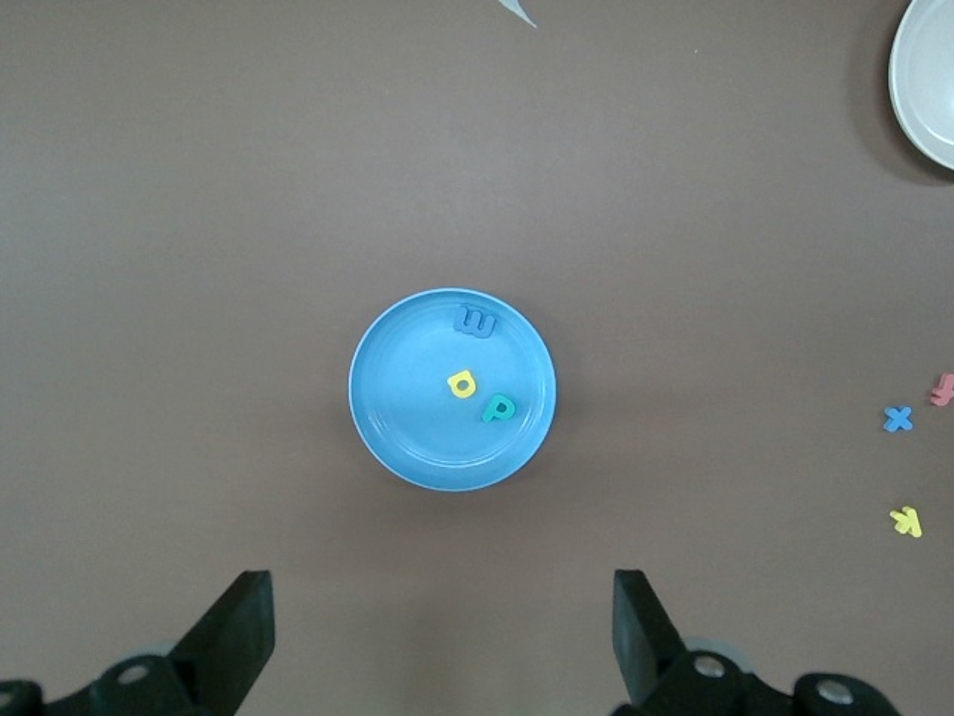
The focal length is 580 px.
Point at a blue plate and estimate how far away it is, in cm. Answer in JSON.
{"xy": [449, 428], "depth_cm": 57.8}
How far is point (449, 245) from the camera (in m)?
0.554
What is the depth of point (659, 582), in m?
0.610
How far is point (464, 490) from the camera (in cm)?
56.7
